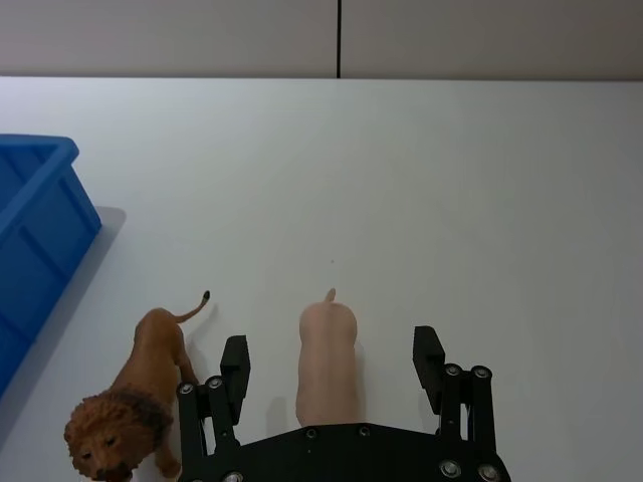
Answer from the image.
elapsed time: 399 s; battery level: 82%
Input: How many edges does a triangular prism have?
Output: A triangular prism has nine edges.
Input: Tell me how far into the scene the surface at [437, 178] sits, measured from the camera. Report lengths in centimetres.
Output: 34.5
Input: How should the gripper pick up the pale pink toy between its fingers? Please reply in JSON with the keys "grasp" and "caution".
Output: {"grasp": "close the fingers gently on both sides of the body", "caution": "avoid pulling on the thin tail"}
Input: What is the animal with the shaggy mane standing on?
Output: A white tabletop
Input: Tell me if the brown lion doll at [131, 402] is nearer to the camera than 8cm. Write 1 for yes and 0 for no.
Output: 0
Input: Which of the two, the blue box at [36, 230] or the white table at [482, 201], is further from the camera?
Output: white table
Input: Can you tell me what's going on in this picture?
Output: A black robotic gripper reaches over a white surface where a toy lion and a pale pink toy animal stand near a blue plastic bin.
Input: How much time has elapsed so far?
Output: 399 s
